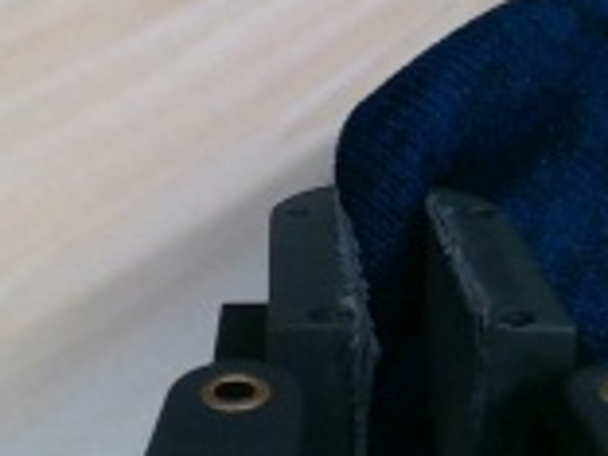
Please report the distance between the lens and point [87, 415].

Approximately 0.191 metres

For this photo, is point [461, 415] or point [224, 44] closer to the camera?

Point [461, 415]

What's the depth to point [111, 348]?

Approximately 0.201 metres

What is the true 3D distance from point [111, 348] to point [586, 274]?

Approximately 0.130 metres

How far does the camera sit from point [107, 150]?

Approximately 0.233 metres

How far away does point [325, 72] sit from the point where this was shot?

Approximately 0.256 metres

